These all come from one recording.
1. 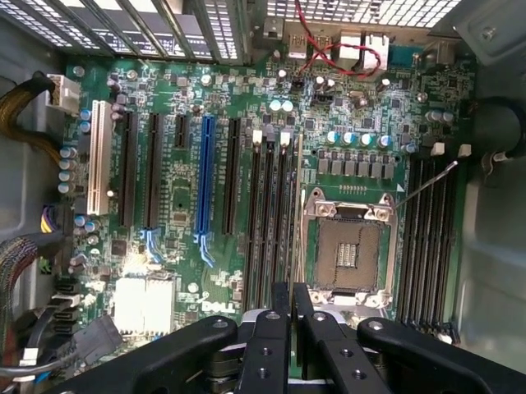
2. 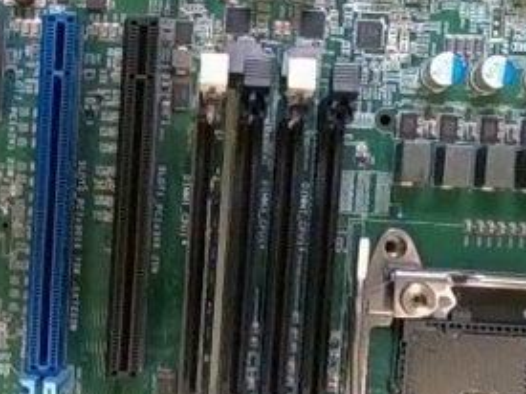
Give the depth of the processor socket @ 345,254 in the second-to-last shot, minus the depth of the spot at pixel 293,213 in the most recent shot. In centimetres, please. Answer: 6.4 centimetres
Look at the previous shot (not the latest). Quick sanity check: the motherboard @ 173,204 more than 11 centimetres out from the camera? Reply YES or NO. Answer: YES
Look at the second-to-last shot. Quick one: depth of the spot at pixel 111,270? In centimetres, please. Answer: around 25.7 centimetres
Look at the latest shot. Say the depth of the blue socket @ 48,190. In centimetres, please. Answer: around 18.3 centimetres
